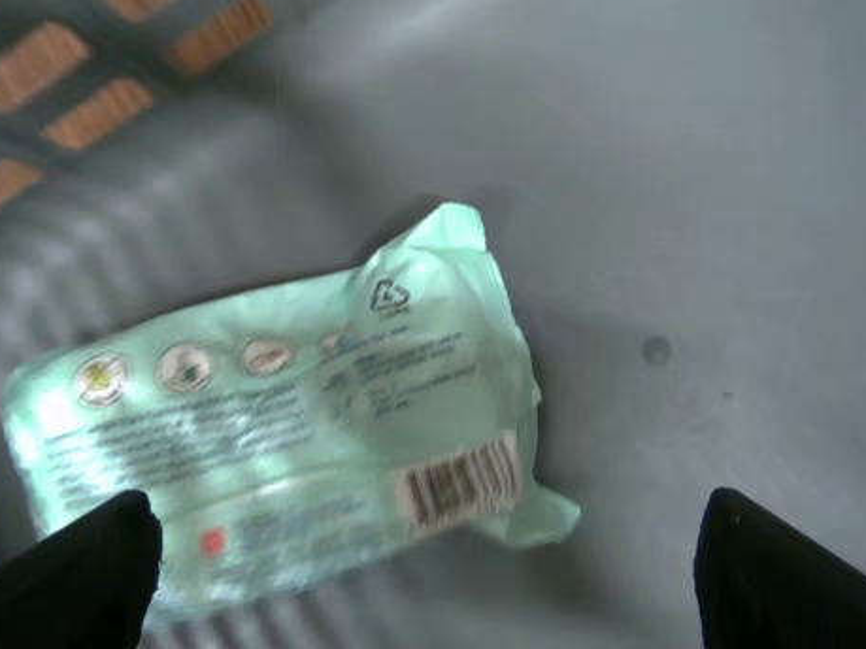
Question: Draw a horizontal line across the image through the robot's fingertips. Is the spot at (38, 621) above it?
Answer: No.

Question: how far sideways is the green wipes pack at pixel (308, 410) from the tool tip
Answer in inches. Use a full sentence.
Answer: With respect to the gripper tips, the lateral displacement of the green wipes pack at pixel (308, 410) is 0.8 in to the left.

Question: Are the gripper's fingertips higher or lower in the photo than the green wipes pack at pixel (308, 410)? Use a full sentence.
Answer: In the photo, the gripper's fingertips appear lower than the green wipes pack at pixel (308, 410).

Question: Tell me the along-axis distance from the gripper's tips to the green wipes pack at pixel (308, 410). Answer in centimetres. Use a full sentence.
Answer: Only counting the approach direction, the green wipes pack at pixel (308, 410) is forward of the fingertip plane by 5.0 cm.

